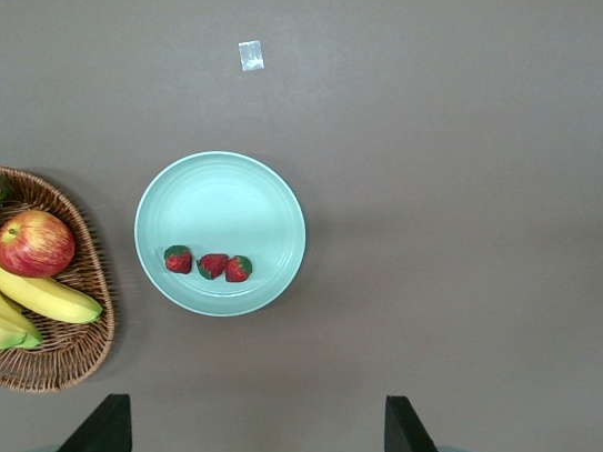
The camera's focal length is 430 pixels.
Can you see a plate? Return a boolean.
True
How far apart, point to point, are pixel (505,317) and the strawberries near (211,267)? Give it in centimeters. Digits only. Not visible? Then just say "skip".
39.0
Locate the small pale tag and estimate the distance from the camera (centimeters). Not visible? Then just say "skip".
(251,57), 48.6 cm
